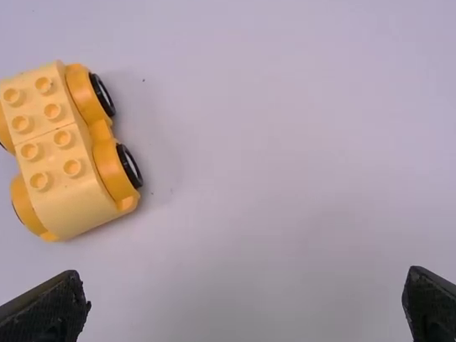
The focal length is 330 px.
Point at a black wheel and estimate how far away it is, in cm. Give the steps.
Location: (132, 169)
Opposite edges: (118, 143), (140, 187)
Apparent size = sqrt((140 - 118)**2 + (187 - 143)**2) = 49 px
Physical size ~ 2.6 cm
Depth = focal length * physical size / apparent size = 330 * 2.6 / 49 = 17.5 cm
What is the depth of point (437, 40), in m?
0.230
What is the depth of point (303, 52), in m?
0.222
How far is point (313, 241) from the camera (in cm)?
19.0
